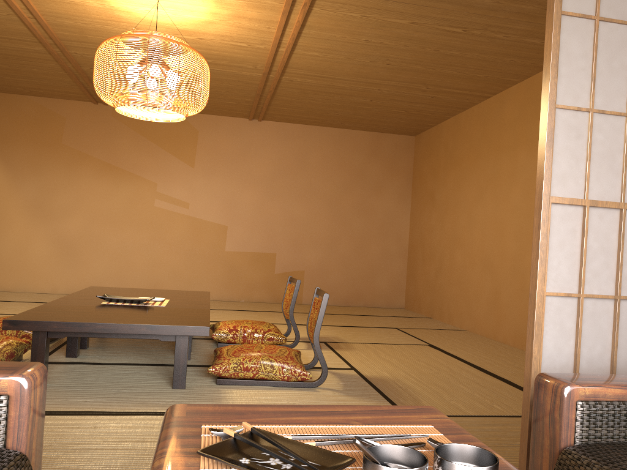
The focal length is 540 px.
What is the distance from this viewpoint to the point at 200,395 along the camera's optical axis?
2808 millimetres

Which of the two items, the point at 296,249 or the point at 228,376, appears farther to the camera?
the point at 296,249

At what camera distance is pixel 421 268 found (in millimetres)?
7307

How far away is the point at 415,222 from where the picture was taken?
7633mm

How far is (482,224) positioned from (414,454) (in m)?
5.30

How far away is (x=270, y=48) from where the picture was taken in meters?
4.65

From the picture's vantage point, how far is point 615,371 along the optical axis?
1740 mm

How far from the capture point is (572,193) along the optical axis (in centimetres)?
279

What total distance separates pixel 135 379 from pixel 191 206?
4468mm

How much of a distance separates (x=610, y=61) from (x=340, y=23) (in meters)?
1.90

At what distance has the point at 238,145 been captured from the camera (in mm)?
7385

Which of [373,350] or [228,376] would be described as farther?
[373,350]

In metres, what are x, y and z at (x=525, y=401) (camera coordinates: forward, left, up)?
(1.70, -0.67, -0.49)

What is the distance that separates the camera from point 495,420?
269 cm

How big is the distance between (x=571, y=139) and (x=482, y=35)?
163 centimetres

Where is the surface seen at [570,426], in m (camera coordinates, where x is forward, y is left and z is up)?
(1.24, -0.59, -0.41)

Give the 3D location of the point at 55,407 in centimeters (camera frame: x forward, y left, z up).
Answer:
(247, 118, -74)

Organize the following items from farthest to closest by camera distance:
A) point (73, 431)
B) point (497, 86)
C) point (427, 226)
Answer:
point (427, 226)
point (497, 86)
point (73, 431)

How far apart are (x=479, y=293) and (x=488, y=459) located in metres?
5.20

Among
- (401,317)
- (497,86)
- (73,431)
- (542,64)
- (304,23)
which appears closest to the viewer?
(73,431)

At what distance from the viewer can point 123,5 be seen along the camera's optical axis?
4008 mm

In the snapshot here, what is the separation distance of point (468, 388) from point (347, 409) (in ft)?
8.27

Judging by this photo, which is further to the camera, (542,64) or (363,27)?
(542,64)
